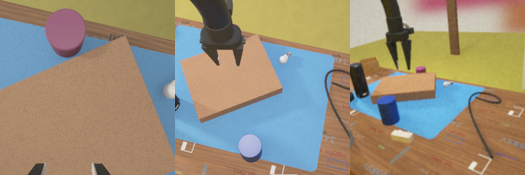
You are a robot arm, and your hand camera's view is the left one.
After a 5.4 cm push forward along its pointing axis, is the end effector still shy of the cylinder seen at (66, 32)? No
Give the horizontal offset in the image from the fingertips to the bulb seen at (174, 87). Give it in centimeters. In the left-right direction, the bulb seen at (174, 87) is displaced from the claw by 14.3 cm to the right.
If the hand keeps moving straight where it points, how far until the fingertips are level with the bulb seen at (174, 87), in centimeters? The axial distance from the jaws to the bulb seen at (174, 87) is 7.0 cm.
